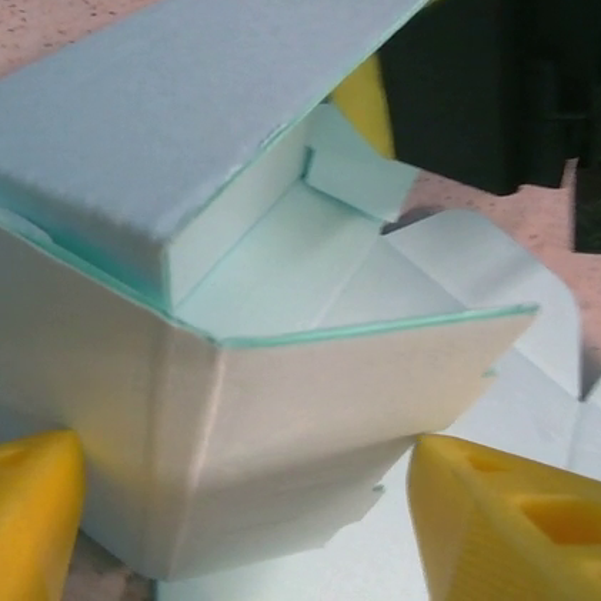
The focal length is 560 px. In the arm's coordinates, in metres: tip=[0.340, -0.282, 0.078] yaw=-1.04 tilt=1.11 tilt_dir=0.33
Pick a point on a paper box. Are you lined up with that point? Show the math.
Paper box: at (211, 387)
Going straight down, the gripper lands at: (247, 461)
Error right in the picture ≈ -0.016 m
Error up in the picture ≈ 0.000 m
Picture right, in the arm's axes = (cos(yaw), sin(yaw)) = (cos(-1.04), sin(-1.04)) = (0.506, -0.862)
Picture up, in the arm's axes = (-sin(yaw), cos(yaw)) = (0.862, 0.506)
Move = error right · picture right + error up · picture up = -0.016 · (0.506, -0.862) + 0.000 · (0.862, 0.506) = (-0.008, 0.014) m
Goal = tip + move = (0.340, -0.282) + (-0.008, 0.014) = (0.332, -0.268) m
Length of the move = √((-0.008)² + 0.014²) = 0.016 m
Lined up (within 0.02 m)? 0.016 < 0.02, so yes
